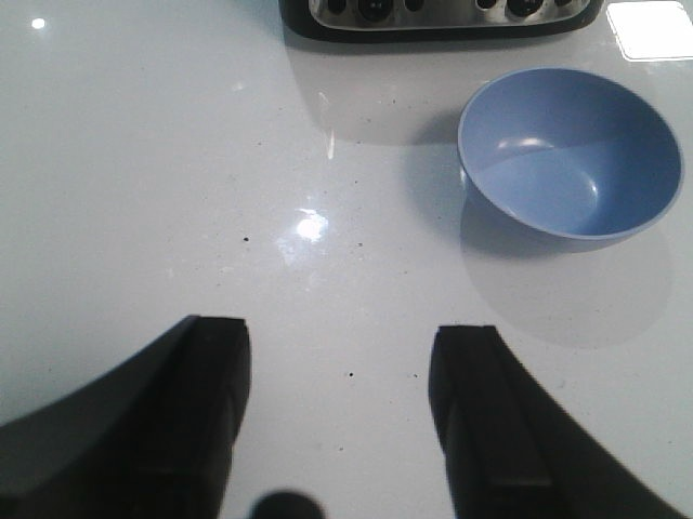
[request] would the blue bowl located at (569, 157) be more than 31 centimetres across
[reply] No.
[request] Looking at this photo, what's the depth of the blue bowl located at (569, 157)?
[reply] Approximately 15.2 inches.
